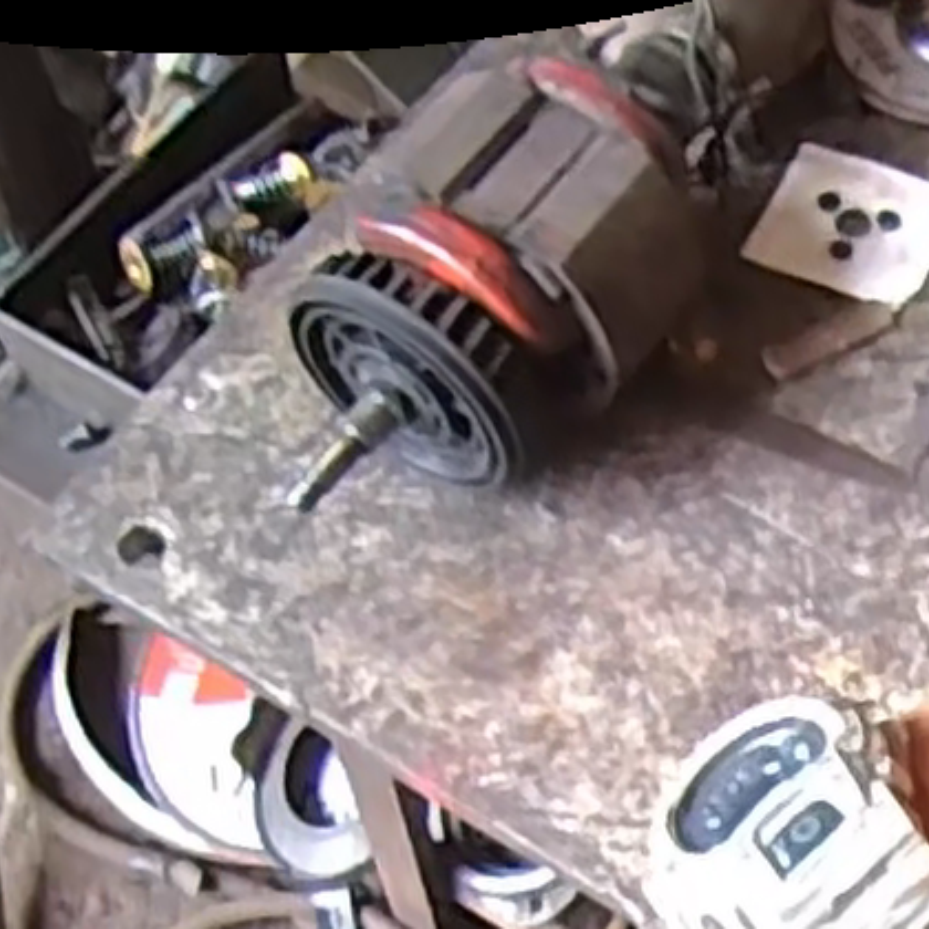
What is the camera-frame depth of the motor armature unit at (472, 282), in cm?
45.7
